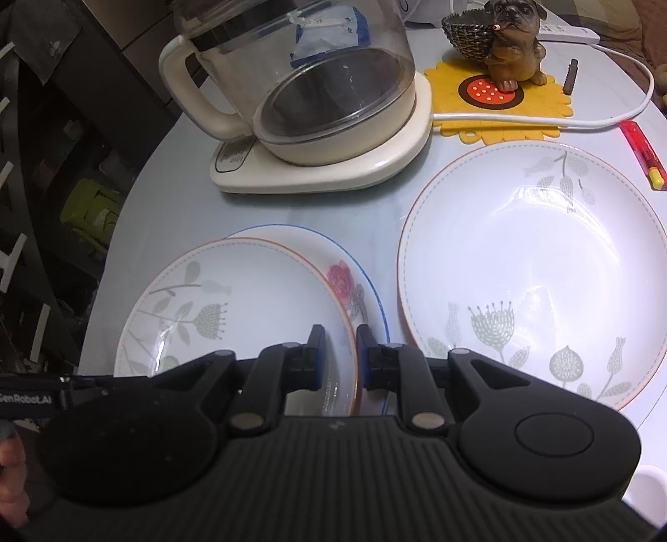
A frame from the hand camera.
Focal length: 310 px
The depth of the dog figurine located at <513, 46> is 0.207 m.
The 3D distance between the surface at <117, 182> and the surface at <356, 205> comes to 2.288 m.
The estimated depth of the yellow sunflower mat located at <501, 108> from the camera is 0.244 m.
The image puts the blue-rimmed rose plate located at <354, 284> at a depth of 0.165 m.
The surface at <104, 109> is farther from the camera than the surface at <356, 205> by 0.799 m.
Checking the surface at <443, 124> against the surface at <217, 284>, the one with less depth is the surface at <217, 284>.
